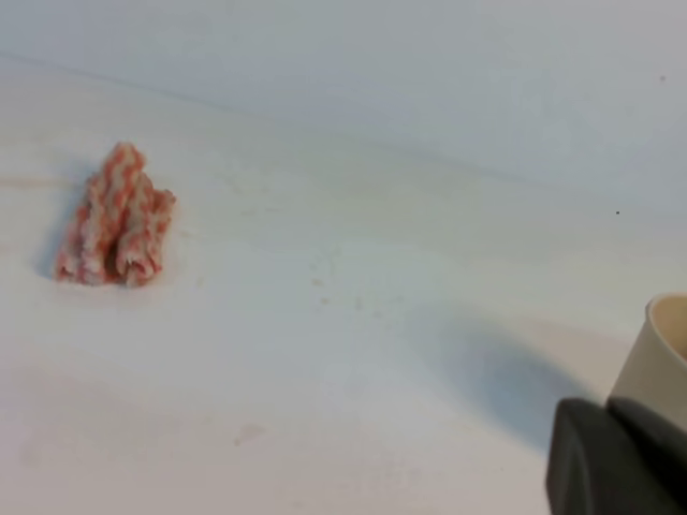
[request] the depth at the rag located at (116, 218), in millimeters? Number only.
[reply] 394
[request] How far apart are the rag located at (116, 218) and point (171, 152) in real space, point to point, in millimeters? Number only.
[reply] 120
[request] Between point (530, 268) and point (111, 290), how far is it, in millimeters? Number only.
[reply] 298
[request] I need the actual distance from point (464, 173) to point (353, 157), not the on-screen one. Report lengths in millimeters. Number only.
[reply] 104
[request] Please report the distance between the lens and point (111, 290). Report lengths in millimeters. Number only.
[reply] 362
